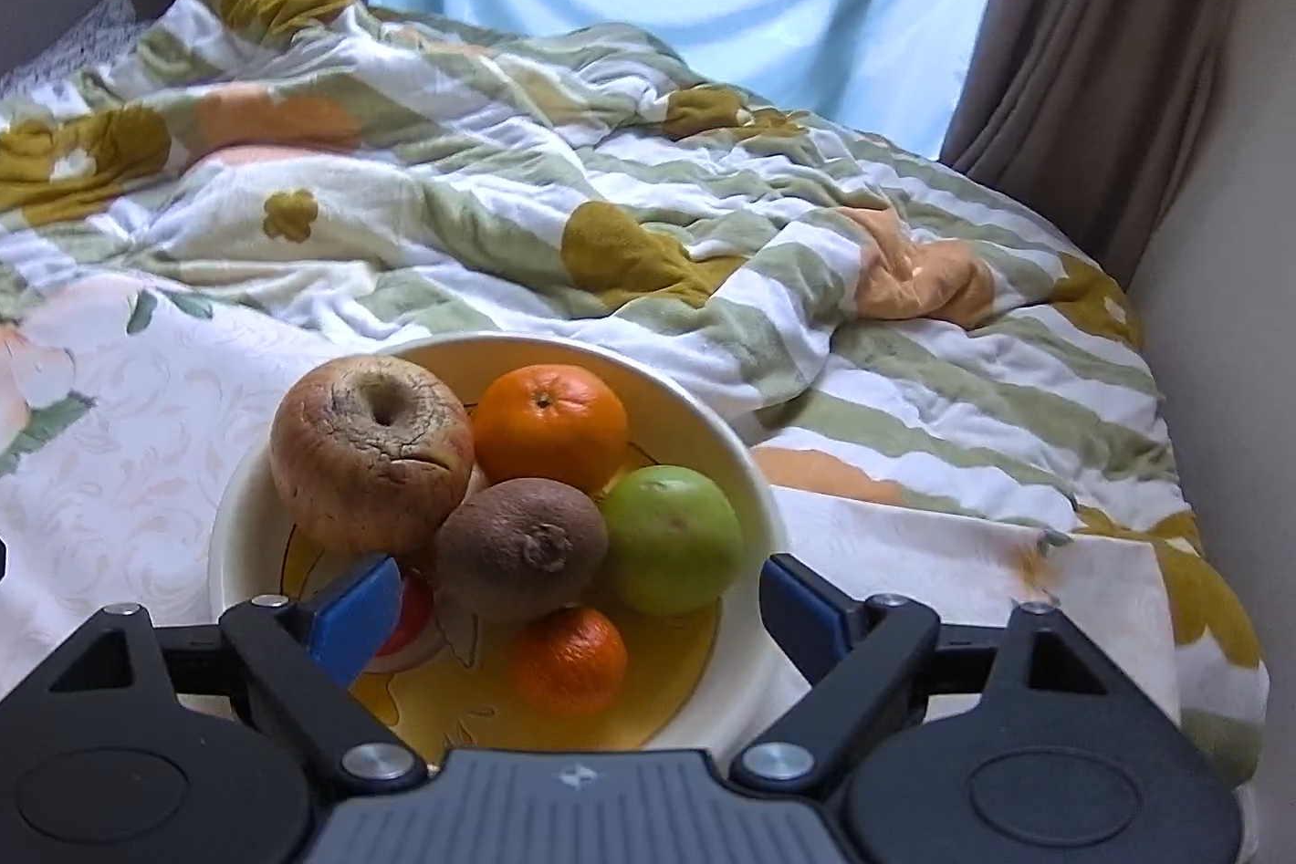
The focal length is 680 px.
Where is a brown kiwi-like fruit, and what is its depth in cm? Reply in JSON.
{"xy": [522, 548], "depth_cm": 18.5}
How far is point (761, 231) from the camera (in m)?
0.728
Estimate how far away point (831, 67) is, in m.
1.168
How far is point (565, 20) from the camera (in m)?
1.273
